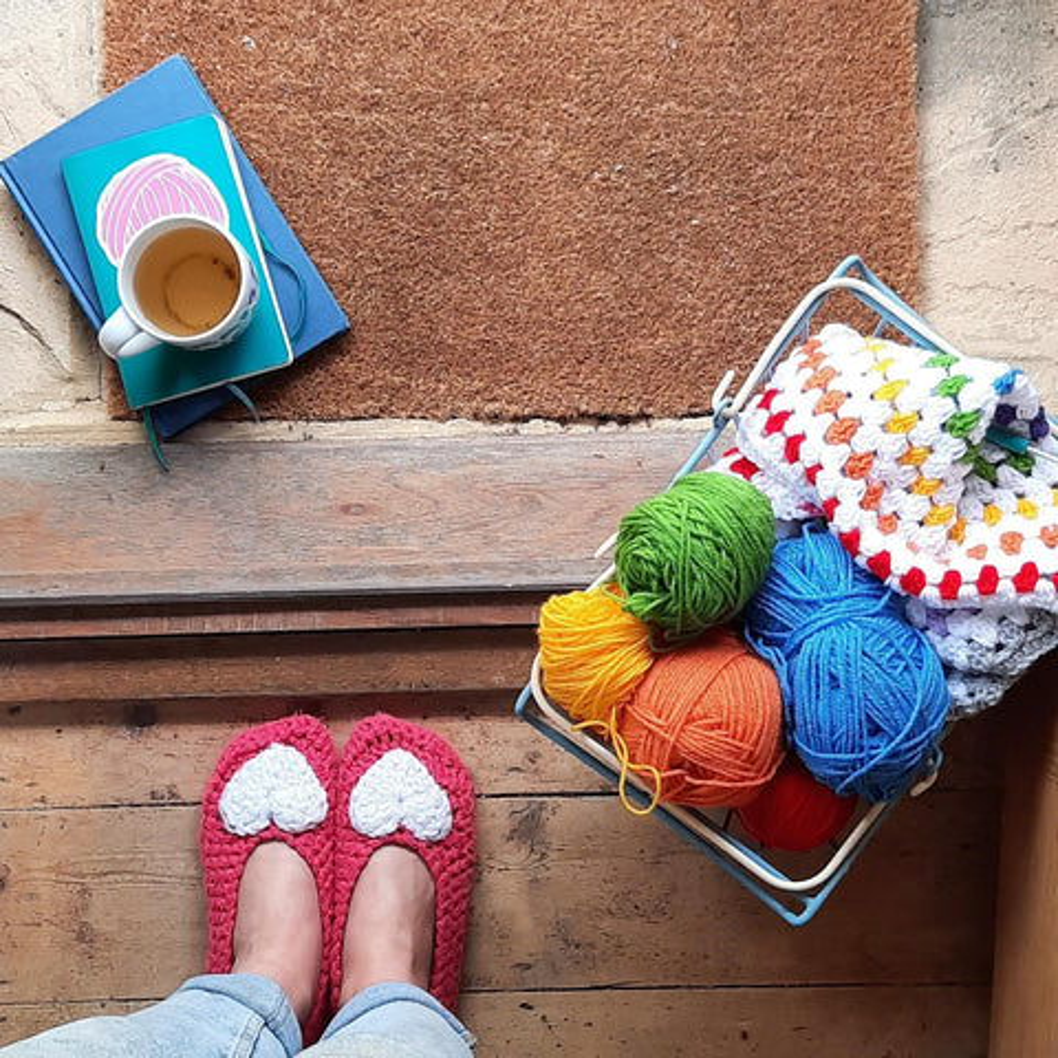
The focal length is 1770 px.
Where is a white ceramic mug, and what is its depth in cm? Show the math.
Location: (179, 287)
Endpoints: (100, 342), (241, 247)
Size in pixels = sqrt((241 - 100)^2 + (342 - 247)^2) = 170 px
Physical size ≈ 11.8 cm
Distance from the camera = focal length * physical size / size in pixels = 1770 * 11.8 / 170 = 122.9 cm
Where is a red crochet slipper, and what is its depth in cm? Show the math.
Location: (270, 812)
Endpoints: (276, 721), (305, 1041)
Size in pixels = sqrt((305 - 276)^2 + (1041 - 721)^2) = 321 px
Physical size ≈ 23.8 cm
Distance from the camera = focal length * physical size / size in pixels = 1770 * 23.8 / 321 = 131.2 cm
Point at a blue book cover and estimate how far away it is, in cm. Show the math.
Location: (150, 197)
Endpoints: (137, 135), (217, 384)
Size in pixels = sqrt((217 - 137)^2 + (384 - 135)^2) = 262 px
Physical size ≈ 18.9 cm
Distance from the camera = focal length * physical size / size in pixels = 1770 * 18.9 / 262 = 127.7 cm
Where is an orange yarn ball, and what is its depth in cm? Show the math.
Location: (706, 721)
Endpoints: (697, 805), (719, 629)
Size in pixels = sqrt((719 - 697)^2 + (805 - 629)^2) = 177 px
Physical size ≈ 10.8 cm
Distance from the camera = focal length * physical size / size in pixels = 1770 * 10.8 / 177 = 108.0 cm
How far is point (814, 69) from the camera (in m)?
1.306
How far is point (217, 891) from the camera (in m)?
1.302
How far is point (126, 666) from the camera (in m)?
1.316
